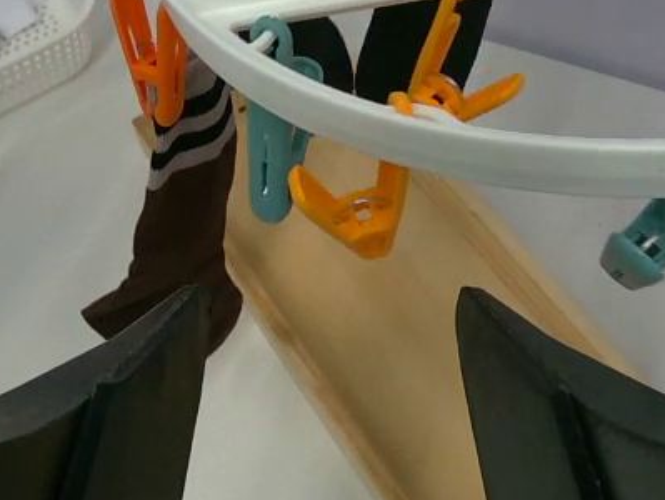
Question: What's the range from the camera to the spot at [177, 412]?
A) 12.3 centimeters
B) 8.1 centimeters
Answer: A

Question: How far does the spot at [420, 475] lie from the point of view of this shot?
A) 55.6 centimeters
B) 26.7 centimeters
C) 242.3 centimeters
D) 116.1 centimeters
Answer: A

Question: depth of the spot at [649, 152]
A) 8.2 centimeters
B) 14.2 centimeters
Answer: B

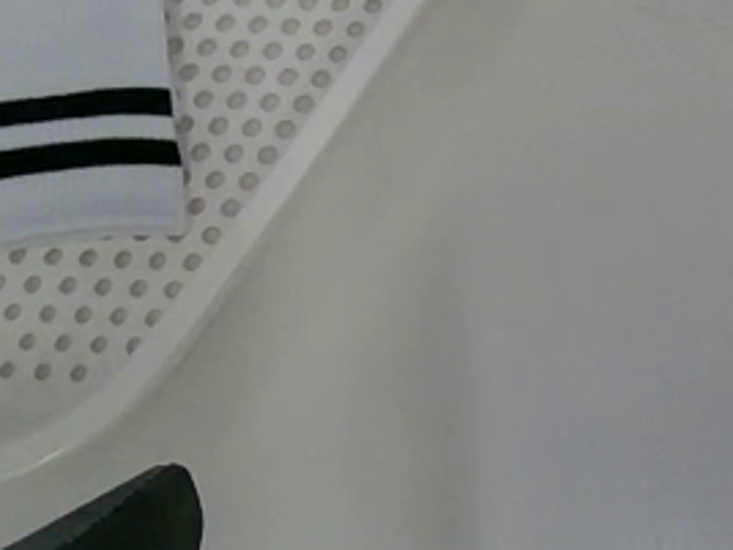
Question: What's the range from the camera to the spot at [277, 368]?
A) 12.5 centimeters
B) 38.4 centimeters
C) 26.4 centimeters
D) 18.2 centimeters
Answer: B

Question: How far does the spot at [641, 340] lie from the point of view of this shot?
A) 171.7 centimeters
B) 17.6 centimeters
C) 80.4 centimeters
D) 37.7 centimeters
Answer: D

Question: depth of the spot at [15, 250]
A) 40.0 centimeters
B) 18.5 centimeters
Answer: A

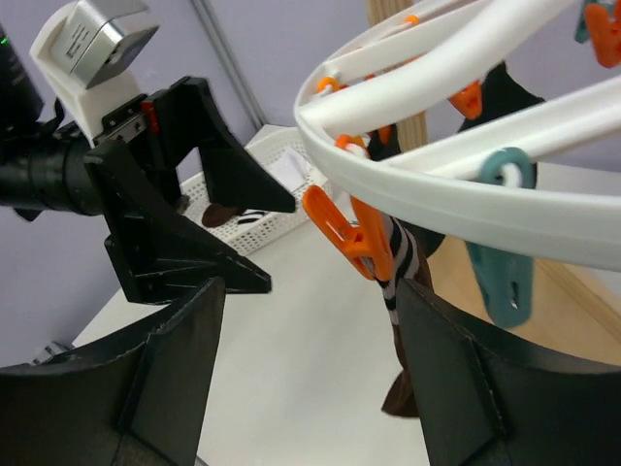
Question: What's the range from the camera to the spot at [335, 168]?
A) 21.8 centimeters
B) 13.8 centimeters
Answer: B

Question: How far does the spot at [591, 162] lie from the point of view of this shot?
A) 64.5 centimeters
B) 100.4 centimeters
C) 243.5 centimeters
D) 156.4 centimeters
Answer: A

Question: depth of the spot at [277, 233]
A) 45.5 centimeters
B) 75.0 centimeters
C) 27.6 centimeters
D) 16.7 centimeters
Answer: B

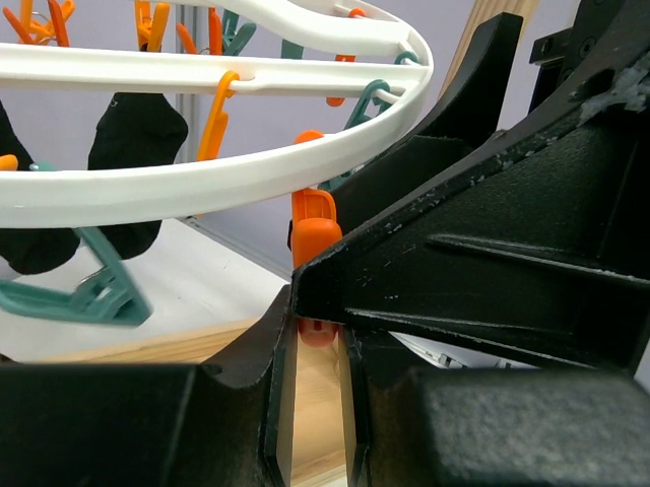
Question: What's the range from the camera to the spot at [563, 354]?
A) 28.0 centimeters
B) 16.2 centimeters
C) 9.4 centimeters
D) 48.4 centimeters
Answer: C

Question: How far does the spot at [548, 194] lie from the point of view of this shot?
A) 13.6 centimeters
B) 6.2 centimeters
C) 9.2 centimeters
Answer: C

Question: depth of the spot at [189, 56]
A) 16.4 centimeters
B) 25.9 centimeters
Answer: A

